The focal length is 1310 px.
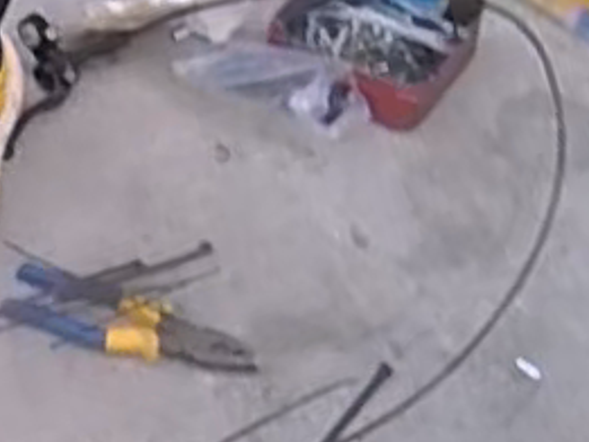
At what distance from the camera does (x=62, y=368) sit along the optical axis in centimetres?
93.8

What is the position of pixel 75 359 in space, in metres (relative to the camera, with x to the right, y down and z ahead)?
(-0.158, 0.101, 0.945)

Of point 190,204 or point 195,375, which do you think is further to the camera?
point 190,204

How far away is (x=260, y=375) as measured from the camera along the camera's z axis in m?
0.974

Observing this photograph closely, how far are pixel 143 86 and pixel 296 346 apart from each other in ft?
0.935

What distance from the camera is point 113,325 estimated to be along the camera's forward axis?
964 millimetres

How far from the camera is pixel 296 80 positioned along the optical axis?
1102 millimetres

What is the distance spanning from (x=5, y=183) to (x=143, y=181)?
0.114 meters

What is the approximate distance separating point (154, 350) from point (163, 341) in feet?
0.033

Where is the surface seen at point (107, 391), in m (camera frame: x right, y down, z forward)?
(-0.133, 0.122, 0.933)

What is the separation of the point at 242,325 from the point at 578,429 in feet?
0.824

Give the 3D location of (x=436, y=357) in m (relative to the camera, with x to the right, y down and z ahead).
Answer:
(0.103, 0.101, 1.005)

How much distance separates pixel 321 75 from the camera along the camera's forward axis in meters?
1.097

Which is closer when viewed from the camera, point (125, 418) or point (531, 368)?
point (125, 418)

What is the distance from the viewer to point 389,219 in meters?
1.087

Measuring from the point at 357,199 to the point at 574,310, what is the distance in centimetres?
18.6

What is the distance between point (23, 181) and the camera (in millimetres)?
1046

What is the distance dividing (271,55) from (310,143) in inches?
3.22

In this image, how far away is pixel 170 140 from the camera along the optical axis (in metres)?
1.106

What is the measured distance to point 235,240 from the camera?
1.055m

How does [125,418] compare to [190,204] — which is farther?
[190,204]
